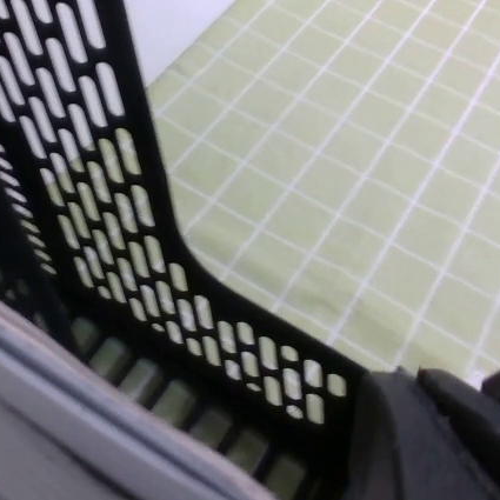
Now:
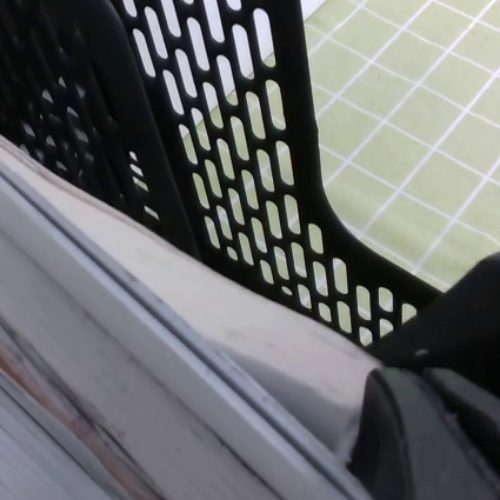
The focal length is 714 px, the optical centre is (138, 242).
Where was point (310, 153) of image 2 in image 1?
[165, 198]
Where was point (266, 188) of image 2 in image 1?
[130, 229]
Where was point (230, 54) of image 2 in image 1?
[82, 103]
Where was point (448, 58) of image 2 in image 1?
[300, 104]
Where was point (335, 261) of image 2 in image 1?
[199, 298]
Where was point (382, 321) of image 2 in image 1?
[245, 354]
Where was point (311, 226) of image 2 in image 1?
[174, 265]
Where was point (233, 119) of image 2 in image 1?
[92, 164]
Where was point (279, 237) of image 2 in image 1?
[146, 276]
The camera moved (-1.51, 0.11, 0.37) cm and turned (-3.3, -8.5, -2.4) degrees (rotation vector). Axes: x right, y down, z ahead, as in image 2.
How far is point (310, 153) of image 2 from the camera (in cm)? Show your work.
In image 1: (165, 198)
Lens distortion: small
Without the rotation = (165, 198) rotated by (3.3, 8.5, 2.4) degrees = (276, 159)
Disparity in x = 276 - 310 = -34 px
Pixels from centre = 276 - 138 = 138 px
Depth = (focal length * move right - pixels from centre * move ahead) / disparity = (714 * (-1.51) - 138 * 0.37) / (-34) = (-1078.14 - 51.06) / (-34) = -1129.2 / (-34) = 33.2 cm
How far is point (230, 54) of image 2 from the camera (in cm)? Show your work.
In image 1: (82, 103)
Lens distortion: small
Without the rotation = (82, 103) rotated by (3.3, 8.5, 2.4) degrees = (195, 60)
Disparity in x = 195 - 230 = -35 px
Pixels from centre = 195 - 138 = 57 px
Depth = (focal length * move right - pixels from centre * move ahead) / disparity = (714 * (-1.51) - 57 * 0.37) / (-35) = (-1078.14 - 21.09) / (-35) = -1099.23 / (-35) = 31.4 cm
